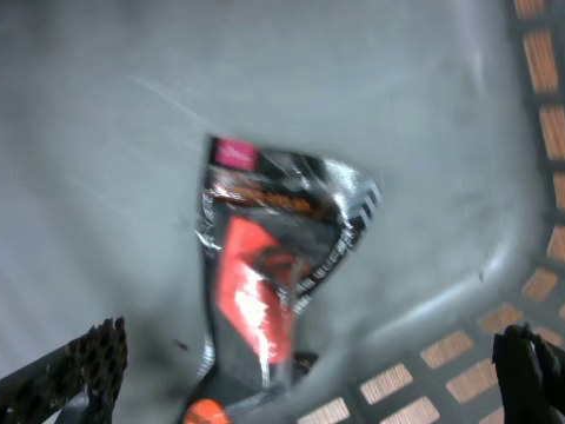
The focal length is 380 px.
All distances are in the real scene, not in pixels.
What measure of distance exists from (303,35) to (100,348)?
0.482 feet

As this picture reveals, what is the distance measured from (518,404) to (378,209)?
4.75 inches

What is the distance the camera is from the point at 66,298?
18.1 cm

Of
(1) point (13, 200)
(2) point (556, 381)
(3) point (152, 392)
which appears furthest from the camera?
(3) point (152, 392)

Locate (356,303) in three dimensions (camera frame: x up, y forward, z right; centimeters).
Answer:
(-4.9, 20.3, 4.0)

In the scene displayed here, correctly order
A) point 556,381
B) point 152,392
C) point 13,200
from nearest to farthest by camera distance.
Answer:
point 556,381, point 13,200, point 152,392

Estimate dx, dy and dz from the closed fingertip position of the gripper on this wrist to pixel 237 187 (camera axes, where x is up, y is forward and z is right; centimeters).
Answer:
(4.5, 8.2, -2.6)

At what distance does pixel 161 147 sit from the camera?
173 millimetres

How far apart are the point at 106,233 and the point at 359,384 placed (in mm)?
140

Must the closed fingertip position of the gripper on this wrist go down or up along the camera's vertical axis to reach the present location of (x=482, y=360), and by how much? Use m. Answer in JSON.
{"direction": "down", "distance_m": 0.033}

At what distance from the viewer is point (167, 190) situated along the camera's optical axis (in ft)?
0.583

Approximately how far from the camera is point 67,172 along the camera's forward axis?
17.0cm

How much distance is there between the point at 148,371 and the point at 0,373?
6.4cm

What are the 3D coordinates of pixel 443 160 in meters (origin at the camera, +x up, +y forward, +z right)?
(0.027, 0.193, 0.084)

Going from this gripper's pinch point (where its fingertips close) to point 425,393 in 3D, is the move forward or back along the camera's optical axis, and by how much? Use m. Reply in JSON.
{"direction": "forward", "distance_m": 0.070}

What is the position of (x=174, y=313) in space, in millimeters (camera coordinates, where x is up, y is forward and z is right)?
(-50, 191, -52)

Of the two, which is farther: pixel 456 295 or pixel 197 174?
pixel 456 295

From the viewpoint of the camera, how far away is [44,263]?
176 millimetres

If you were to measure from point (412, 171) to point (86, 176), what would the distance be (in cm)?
15.3

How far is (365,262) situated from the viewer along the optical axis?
19.9 cm

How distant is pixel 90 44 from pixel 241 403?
16.8 cm

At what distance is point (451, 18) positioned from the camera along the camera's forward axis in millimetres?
177

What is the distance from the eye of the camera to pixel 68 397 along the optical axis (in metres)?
0.078

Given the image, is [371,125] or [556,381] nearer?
[556,381]

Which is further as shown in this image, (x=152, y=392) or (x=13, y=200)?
(x=152, y=392)

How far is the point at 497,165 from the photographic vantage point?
0.642ft

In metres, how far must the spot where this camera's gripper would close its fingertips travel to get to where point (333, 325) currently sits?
0.114
